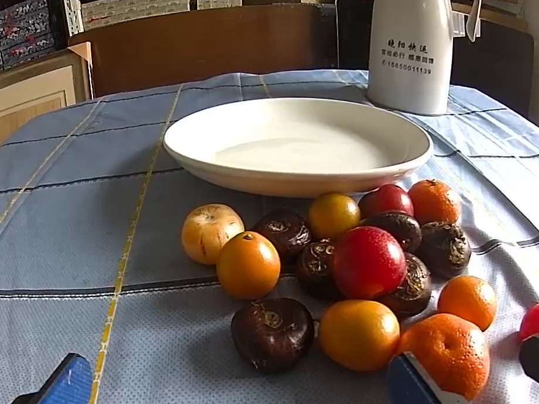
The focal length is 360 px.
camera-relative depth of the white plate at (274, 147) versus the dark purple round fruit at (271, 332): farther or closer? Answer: farther
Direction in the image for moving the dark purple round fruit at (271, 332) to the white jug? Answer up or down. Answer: up
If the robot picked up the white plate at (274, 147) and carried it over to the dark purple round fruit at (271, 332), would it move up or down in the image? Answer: down
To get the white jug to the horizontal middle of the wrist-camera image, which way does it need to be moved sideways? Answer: left
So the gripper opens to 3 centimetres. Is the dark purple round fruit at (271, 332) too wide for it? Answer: yes
